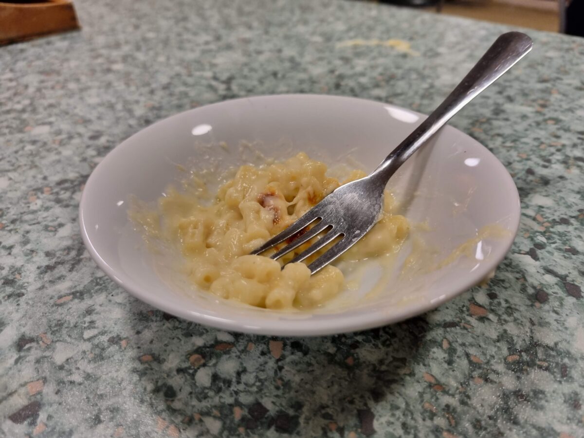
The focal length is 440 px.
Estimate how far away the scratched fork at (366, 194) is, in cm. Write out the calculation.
Edges: (276, 260), (531, 37)
Actual span ≈ 16.2 cm
Span in pixels = √((531 - 276)² + (260 - 37)²) = 339 px
Distance from the camera = focal length × actual span / span in pixels = 440 × 16.2 / 339 = 21.0 cm
